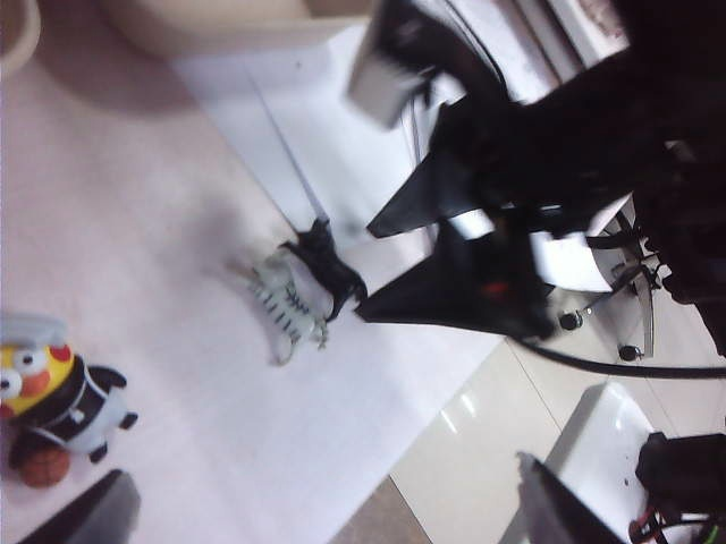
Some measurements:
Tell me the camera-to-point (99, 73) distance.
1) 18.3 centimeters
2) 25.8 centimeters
2)

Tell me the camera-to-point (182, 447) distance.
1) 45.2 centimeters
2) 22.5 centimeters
2)

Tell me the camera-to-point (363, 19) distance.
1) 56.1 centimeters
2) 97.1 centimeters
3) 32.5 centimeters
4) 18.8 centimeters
3)

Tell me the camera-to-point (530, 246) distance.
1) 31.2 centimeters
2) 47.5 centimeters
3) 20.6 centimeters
3)

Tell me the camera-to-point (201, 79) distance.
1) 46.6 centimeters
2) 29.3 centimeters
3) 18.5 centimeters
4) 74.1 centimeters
2)

